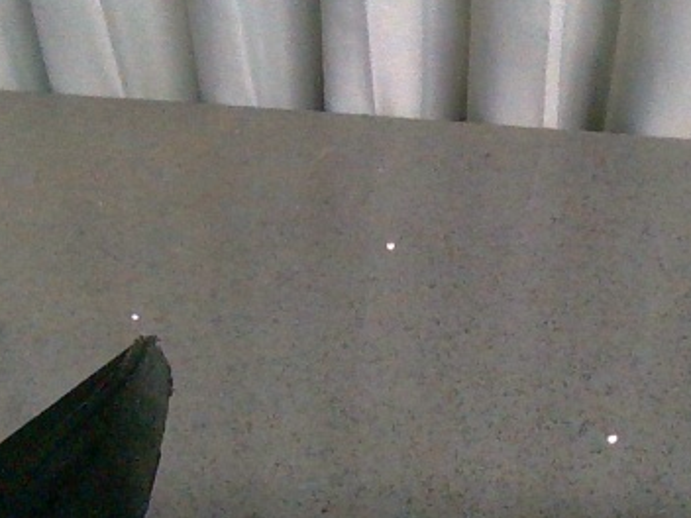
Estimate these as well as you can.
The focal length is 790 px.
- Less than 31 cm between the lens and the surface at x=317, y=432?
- No.
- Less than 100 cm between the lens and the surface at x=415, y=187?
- Yes.
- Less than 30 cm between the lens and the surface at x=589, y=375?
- No.
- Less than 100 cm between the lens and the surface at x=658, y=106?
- Yes.
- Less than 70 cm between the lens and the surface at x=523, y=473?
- Yes.
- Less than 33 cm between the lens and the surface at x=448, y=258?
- No.
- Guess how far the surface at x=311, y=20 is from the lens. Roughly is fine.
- I'd estimate 69 cm.
